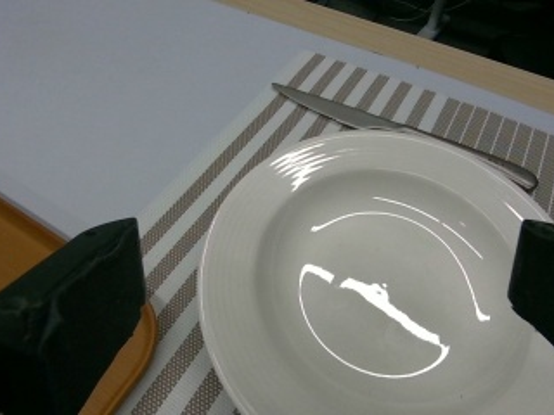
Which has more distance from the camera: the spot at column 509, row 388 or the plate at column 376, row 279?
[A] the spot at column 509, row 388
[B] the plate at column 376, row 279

[B] the plate at column 376, row 279

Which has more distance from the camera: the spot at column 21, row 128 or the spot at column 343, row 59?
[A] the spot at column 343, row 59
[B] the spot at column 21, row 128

[A] the spot at column 343, row 59

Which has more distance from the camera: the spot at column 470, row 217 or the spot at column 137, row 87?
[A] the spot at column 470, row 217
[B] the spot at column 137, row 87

[B] the spot at column 137, row 87

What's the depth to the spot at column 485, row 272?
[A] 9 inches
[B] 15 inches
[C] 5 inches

[A] 9 inches

